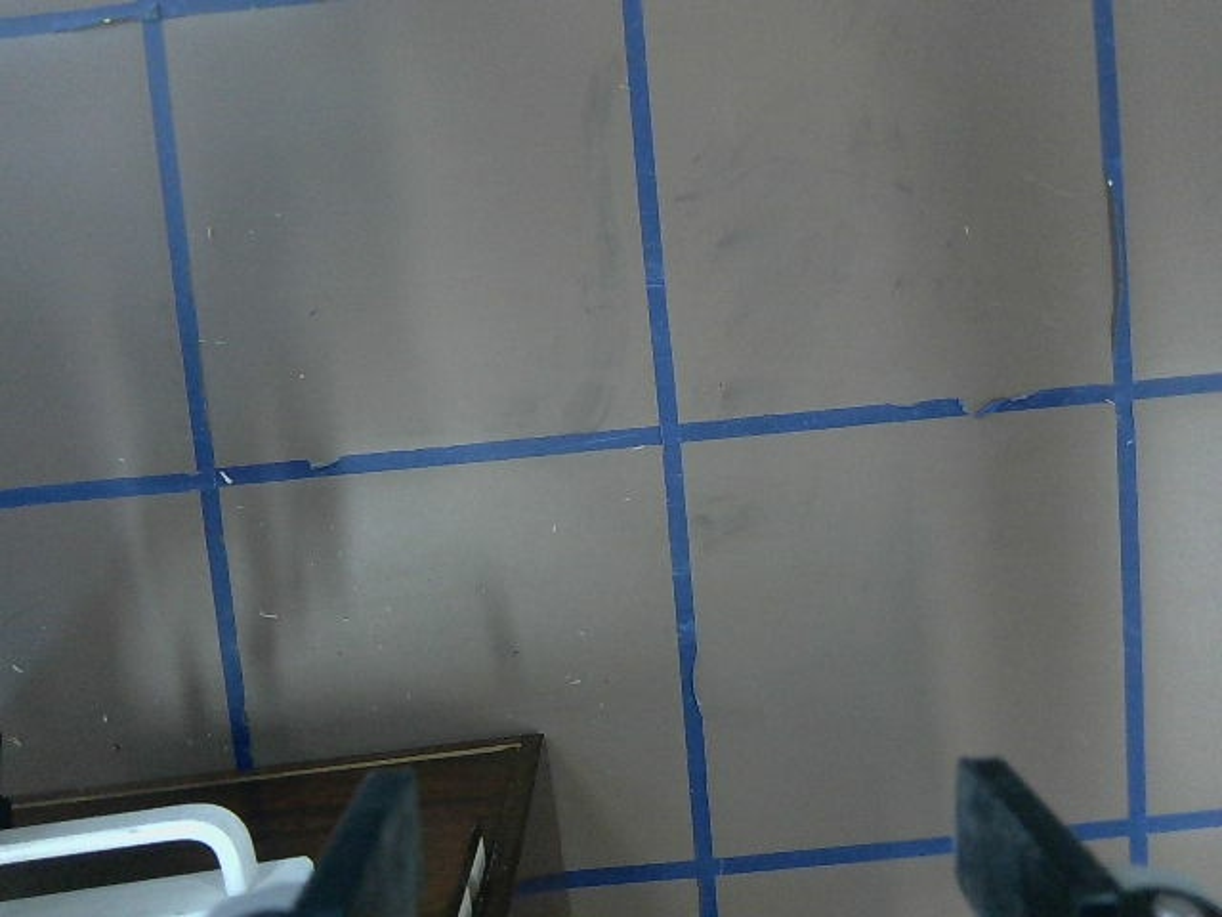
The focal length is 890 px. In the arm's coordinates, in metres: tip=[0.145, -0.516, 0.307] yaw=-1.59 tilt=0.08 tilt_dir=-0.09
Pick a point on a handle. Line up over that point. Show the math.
Handle: at (214, 826)
Where the gripper would land: (640, 554)
Offset right in the image ≈ -0.173 m
Offset up in the image ≈ -0.087 m
Image right, in the arm's axes = (cos(yaw), sin(yaw)) = (cos(-1.59), sin(-1.59)) = (-0.019, -1.000)
Image up, in the arm's axes = (-sin(yaw), cos(yaw)) = (1.000, -0.019)
Move = offset right × image right + offset up × image up = -0.173 × (-0.019, -1.000) + (-0.087) × (1.000, -0.019) = (-0.084, 0.175) m
Target = tip + move = (0.145, -0.516) + (-0.084, 0.175) = (0.061, -0.341) m
Length of the move = √((-0.084)² + 0.175²) = 0.194 m
Lined up before the move (within 0.02 m)? 0.194 ≥ 0.02, so no
